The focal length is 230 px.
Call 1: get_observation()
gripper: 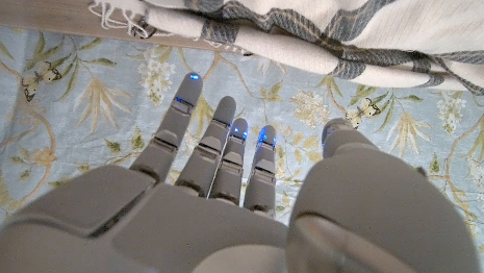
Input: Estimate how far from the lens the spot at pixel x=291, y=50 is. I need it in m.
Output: Looking through the camera, the spot at pixel x=291, y=50 is about 0.293m away.
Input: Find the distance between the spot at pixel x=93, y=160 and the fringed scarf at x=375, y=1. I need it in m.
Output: The fringed scarf at x=375, y=1 lies at a distance from the spot at pixel x=93, y=160 of about 0.527m.
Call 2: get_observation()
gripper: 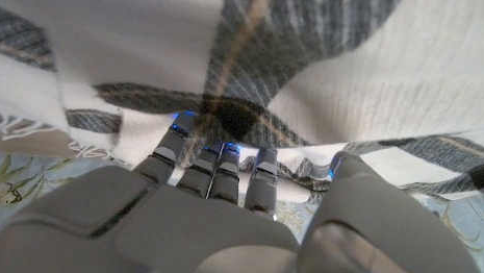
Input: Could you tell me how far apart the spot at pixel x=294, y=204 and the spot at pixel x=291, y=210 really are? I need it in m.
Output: Straight-line distance, the spot at pixel x=294, y=204 to the spot at pixel x=291, y=210: 0.013m.
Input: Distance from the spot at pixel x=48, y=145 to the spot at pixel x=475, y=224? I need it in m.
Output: distance from the spot at pixel x=475, y=224 to the spot at pixel x=48, y=145 is roughly 0.963m
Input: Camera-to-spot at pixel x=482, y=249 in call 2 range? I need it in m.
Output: Relative to the camera, the spot at pixel x=482, y=249 in call 2 sits at a depth of 0.581m.
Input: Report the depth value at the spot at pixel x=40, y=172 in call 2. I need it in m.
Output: The camera's distance to the spot at pixel x=40, y=172 in call 2 comes out to 0.451m.
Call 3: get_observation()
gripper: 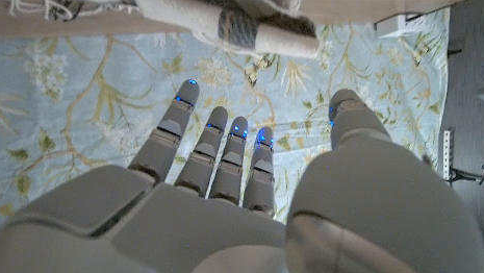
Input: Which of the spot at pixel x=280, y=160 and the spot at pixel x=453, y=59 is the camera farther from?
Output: Given the spot at pixel x=280, y=160 and the spot at pixel x=453, y=59, the farther one from the lens is the spot at pixel x=453, y=59.
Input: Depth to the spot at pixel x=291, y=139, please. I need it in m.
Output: The distance from the camera to the spot at pixel x=291, y=139 is 0.675m.
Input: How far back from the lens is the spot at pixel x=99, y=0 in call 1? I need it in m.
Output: Relative to the camera, the spot at pixel x=99, y=0 in call 1 sits at a depth of 0.298m.
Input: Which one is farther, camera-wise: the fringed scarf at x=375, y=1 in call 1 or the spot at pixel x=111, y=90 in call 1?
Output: Of the fringed scarf at x=375, y=1 in call 1 and the spot at pixel x=111, y=90 in call 1, the more remote from the camera is the spot at pixel x=111, y=90 in call 1.
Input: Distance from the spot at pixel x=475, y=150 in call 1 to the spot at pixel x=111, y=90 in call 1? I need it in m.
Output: Measured in 3D, the distance from the spot at pixel x=111, y=90 in call 1 to the spot at pixel x=475, y=150 in call 1 is 0.851m.
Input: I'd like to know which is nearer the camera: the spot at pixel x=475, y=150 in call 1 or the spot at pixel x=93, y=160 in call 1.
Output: In the depth comparison of the spot at pixel x=475, y=150 in call 1 and the spot at pixel x=93, y=160 in call 1, the closer one is the spot at pixel x=93, y=160 in call 1.
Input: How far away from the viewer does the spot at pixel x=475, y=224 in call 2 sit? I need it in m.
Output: From where the picture was taken, the spot at pixel x=475, y=224 in call 2 is about 0.598m away.
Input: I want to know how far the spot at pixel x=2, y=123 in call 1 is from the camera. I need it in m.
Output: The z-distance from the camera to the spot at pixel x=2, y=123 in call 1 is 0.463m.
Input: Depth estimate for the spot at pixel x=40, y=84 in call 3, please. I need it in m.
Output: The camera is separated from the spot at pixel x=40, y=84 in call 3 by 0.462m.
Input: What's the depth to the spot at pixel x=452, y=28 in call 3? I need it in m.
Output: The spot at pixel x=452, y=28 in call 3 sits 1.665m from the camera.
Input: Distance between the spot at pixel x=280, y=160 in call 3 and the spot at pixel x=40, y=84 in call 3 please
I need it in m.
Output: From the spot at pixel x=280, y=160 in call 3 to the spot at pixel x=40, y=84 in call 3 it is 0.568m.
